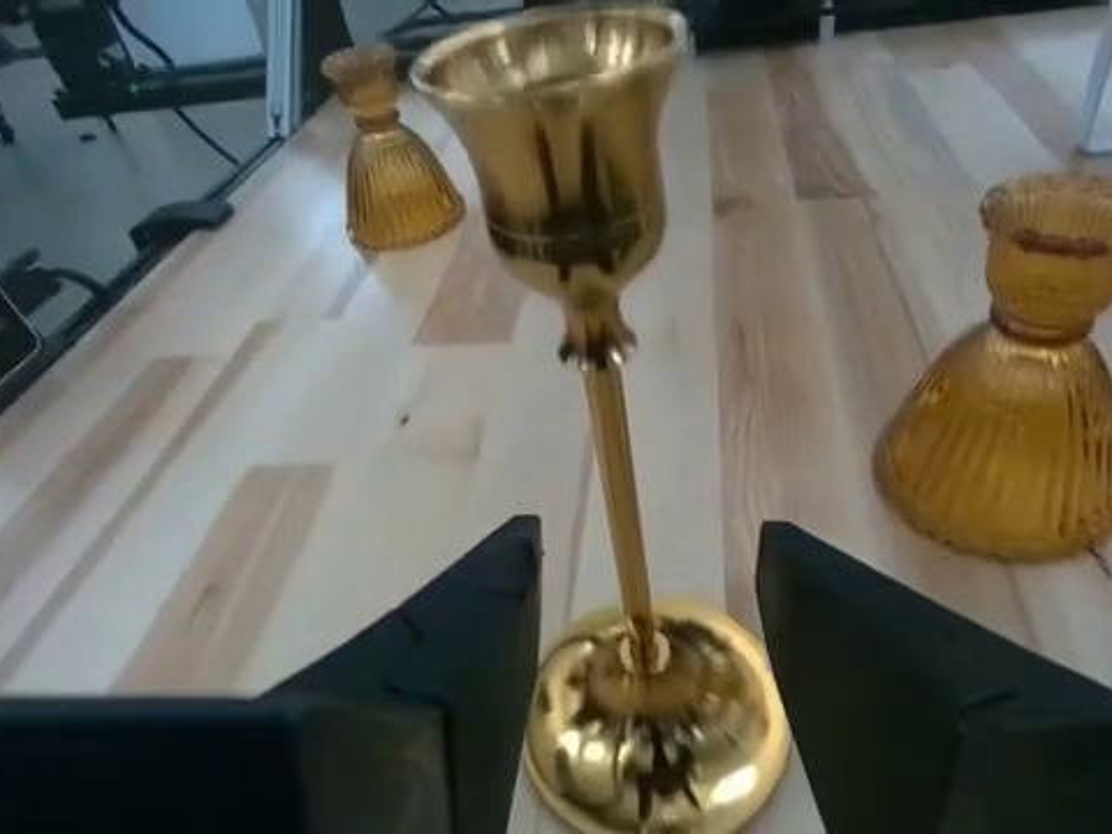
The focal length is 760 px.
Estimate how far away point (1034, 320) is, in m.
0.183
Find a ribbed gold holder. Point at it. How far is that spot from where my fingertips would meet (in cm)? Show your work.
Where the fingertips would meet: pixel (657, 553), depth ≈ 10.9 cm
Ribbed gold holder: pixel (999, 466), depth ≈ 19.9 cm
Forward = object depth − fingertip depth = 19.9 − 10.9 = 9.0 cm
Right of the fingertips ≈ 9.9 cm
Down from the fingertips ≈ -0.7 cm
Total distance = √(forward² + right² + down²) = √(9.0² + 9.9² + (-0.7)²) = 13.4 cm
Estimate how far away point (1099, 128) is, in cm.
39.8
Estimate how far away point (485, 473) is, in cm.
25.9
